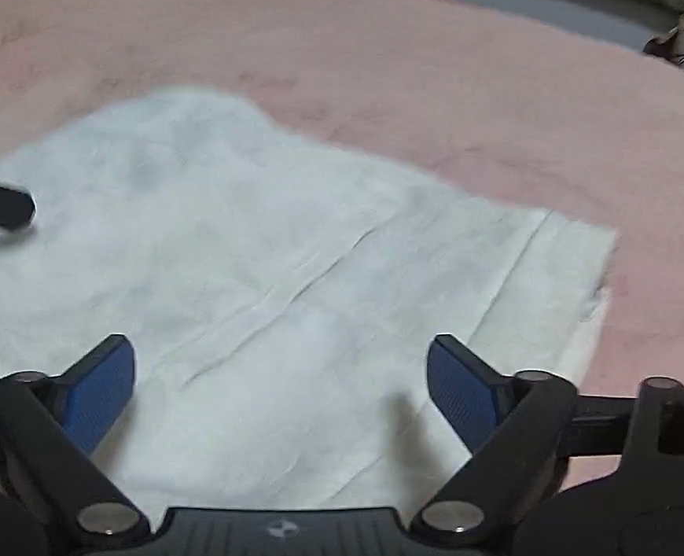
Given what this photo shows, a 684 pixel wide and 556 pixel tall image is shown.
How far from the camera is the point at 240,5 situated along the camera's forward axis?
585mm

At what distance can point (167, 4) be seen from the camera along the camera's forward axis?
0.570m

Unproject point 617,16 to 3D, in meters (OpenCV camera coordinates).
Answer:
(0.709, -0.625, 1.252)

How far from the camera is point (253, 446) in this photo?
173 mm

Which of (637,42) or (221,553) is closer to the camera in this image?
(221,553)

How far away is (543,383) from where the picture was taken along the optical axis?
3.93 inches

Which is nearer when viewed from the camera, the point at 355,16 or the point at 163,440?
the point at 163,440

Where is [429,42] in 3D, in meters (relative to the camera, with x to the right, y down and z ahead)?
(0.093, -0.237, 0.559)

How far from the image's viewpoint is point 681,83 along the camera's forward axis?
583 mm

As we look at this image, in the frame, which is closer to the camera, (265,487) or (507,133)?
(265,487)

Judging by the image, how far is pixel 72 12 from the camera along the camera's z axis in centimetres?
52.6

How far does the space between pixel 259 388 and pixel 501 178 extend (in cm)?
23.9

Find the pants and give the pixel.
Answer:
(258, 255)

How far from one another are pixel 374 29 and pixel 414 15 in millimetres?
90

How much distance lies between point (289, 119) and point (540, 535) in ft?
1.190

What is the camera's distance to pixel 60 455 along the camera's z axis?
0.069m

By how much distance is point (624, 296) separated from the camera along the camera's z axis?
0.919 feet

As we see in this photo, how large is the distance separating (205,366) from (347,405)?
49 mm
